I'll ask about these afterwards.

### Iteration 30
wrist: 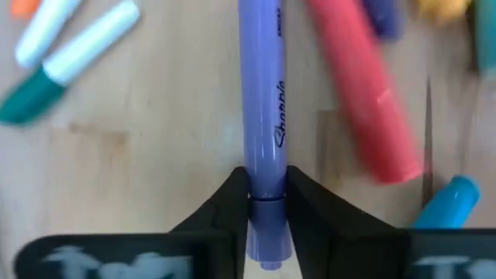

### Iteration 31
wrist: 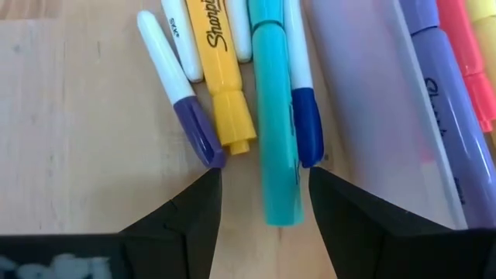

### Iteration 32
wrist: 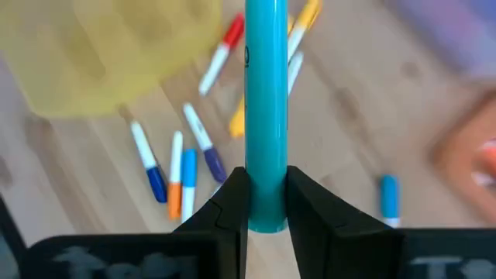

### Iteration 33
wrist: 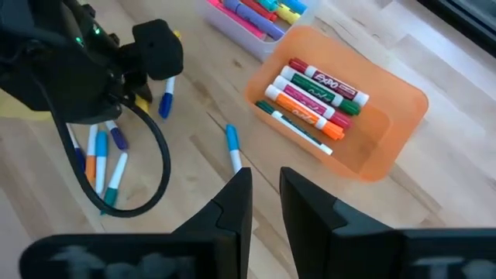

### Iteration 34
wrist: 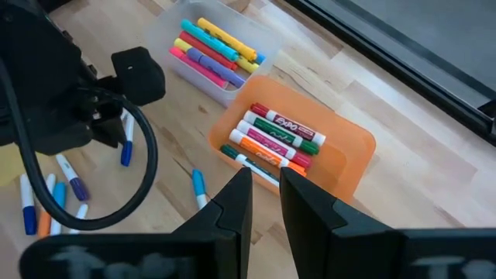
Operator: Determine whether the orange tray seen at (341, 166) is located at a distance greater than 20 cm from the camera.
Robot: yes
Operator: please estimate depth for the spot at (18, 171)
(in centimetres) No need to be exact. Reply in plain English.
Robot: Approximately 36 cm.
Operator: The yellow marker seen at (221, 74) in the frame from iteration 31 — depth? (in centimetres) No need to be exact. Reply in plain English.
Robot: Maybe 12 cm.
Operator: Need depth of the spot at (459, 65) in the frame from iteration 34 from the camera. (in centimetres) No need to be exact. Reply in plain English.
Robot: It's 151 cm away.
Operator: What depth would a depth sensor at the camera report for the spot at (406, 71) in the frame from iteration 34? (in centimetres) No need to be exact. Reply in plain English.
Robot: I'd estimate 41 cm.
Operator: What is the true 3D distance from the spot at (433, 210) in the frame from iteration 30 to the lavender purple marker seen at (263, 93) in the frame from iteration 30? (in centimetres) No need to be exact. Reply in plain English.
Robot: Estimated: 8 cm.
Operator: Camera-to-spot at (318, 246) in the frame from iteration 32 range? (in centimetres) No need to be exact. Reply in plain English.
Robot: I'd estimate 7 cm.
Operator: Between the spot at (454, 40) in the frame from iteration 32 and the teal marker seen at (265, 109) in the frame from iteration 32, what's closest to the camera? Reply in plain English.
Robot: Going with the teal marker seen at (265, 109) in the frame from iteration 32.
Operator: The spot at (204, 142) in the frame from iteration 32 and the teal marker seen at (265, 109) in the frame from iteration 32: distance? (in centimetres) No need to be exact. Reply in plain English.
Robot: Roughly 16 cm in a straight line.
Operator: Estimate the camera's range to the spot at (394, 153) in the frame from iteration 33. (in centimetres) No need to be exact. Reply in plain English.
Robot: About 28 cm from the camera.
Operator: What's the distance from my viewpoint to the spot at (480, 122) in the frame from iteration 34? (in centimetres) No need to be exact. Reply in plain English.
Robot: 38 cm, roughly.
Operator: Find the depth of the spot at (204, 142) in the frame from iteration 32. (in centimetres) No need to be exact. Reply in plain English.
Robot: 25 cm from the camera.
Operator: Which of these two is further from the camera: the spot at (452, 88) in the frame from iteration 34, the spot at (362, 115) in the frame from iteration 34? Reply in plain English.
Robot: I think the spot at (452, 88) in the frame from iteration 34.
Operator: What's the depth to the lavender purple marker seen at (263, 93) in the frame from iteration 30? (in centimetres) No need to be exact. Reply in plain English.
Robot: Estimated at 9 cm.
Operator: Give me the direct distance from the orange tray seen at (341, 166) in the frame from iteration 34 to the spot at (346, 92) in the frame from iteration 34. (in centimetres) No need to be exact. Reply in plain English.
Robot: About 13 cm, straight-line.
